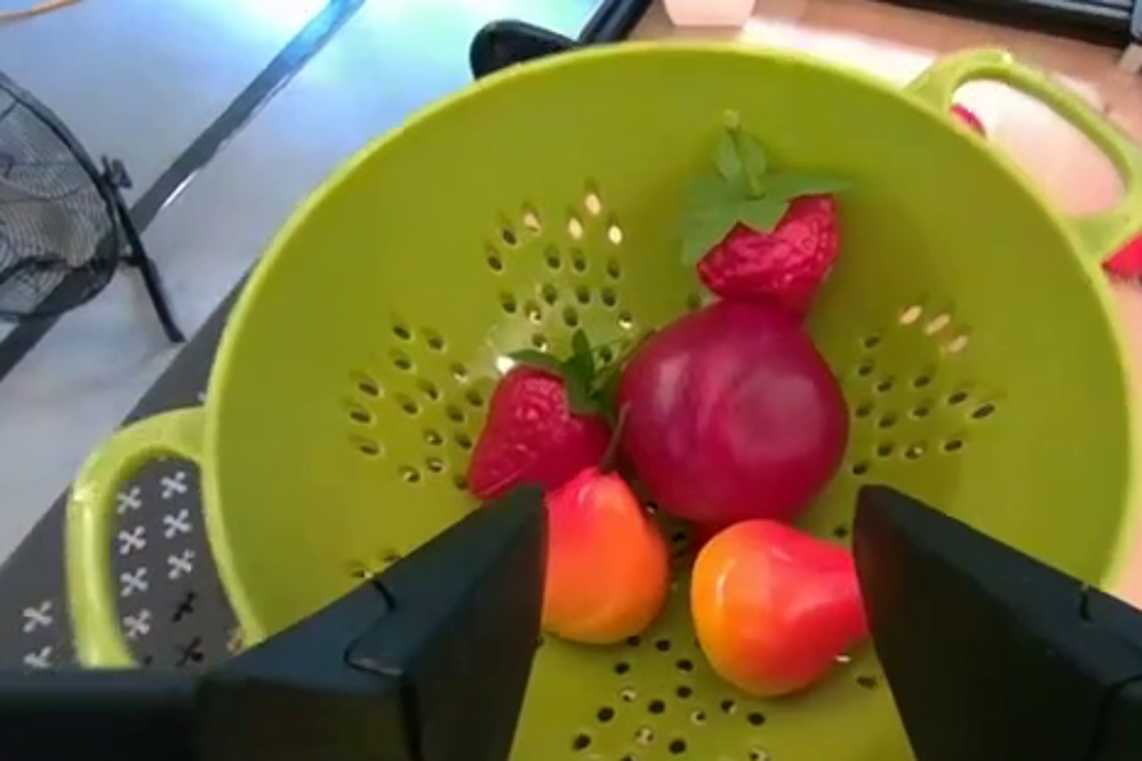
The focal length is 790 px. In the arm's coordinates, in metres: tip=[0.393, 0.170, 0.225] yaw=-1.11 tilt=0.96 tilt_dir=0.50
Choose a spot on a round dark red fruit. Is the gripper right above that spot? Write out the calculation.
Round dark red fruit: at (734, 412)
Where the gripper would land: (694, 613)
Offset right in the image ~ 0.009 m
Offset up in the image ~ 0.034 m
Image right, in the arm's axes = (cos(yaw), sin(yaw)) = (cos(-1.11), sin(-1.11)) = (0.445, -0.896)
Image up, in the arm's axes = (-sin(yaw), cos(yaw)) = (0.896, 0.445)
Move = offset right * image right + offset up * image up = 0.009 * (0.445, -0.896) + 0.034 * (0.896, 0.445) = (0.034, 0.007) m
Goal = tip + move = (0.393, 0.170) + (0.034, 0.007) = (0.427, 0.177) m
Distance to move = sqrt(0.034**2 + 0.007**2) = 0.035 m
Lined up (within 0.02 m)? 0.035 >= 0.02, so no
